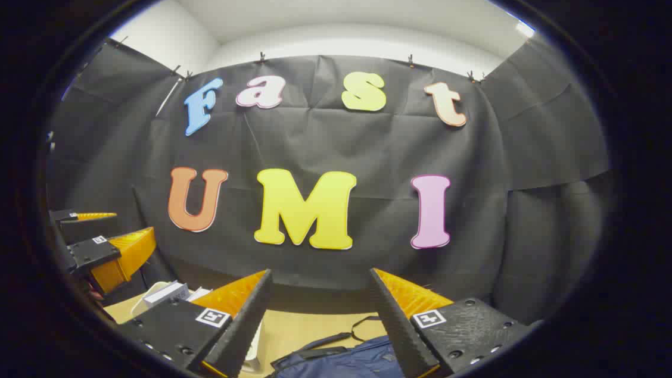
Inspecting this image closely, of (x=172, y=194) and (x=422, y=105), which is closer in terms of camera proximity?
(x=172, y=194)

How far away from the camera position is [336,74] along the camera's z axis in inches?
30.00

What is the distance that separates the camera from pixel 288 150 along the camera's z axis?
0.70m

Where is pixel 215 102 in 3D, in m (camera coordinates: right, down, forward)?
(-0.542, -0.475, 0.704)

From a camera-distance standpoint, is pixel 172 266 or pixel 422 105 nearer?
pixel 172 266

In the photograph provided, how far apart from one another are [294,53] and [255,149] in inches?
25.91

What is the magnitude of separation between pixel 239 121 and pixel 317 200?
50.7 centimetres

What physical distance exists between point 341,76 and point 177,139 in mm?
798

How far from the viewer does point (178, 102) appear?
0.65m

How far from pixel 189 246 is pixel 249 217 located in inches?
11.60

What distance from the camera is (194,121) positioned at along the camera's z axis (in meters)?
0.66

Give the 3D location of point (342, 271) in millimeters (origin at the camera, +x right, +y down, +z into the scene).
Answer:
(30, 323, 632)

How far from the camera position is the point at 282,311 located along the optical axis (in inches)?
24.38

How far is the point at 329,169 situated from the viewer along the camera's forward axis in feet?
2.27

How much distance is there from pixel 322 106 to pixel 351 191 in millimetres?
412

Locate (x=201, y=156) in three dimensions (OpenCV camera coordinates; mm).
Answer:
(-540, -164, 656)

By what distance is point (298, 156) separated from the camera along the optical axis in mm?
696

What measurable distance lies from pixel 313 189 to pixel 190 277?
650mm

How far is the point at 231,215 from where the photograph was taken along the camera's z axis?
0.65 metres

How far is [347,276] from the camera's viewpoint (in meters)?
0.63

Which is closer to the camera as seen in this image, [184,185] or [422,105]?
[184,185]
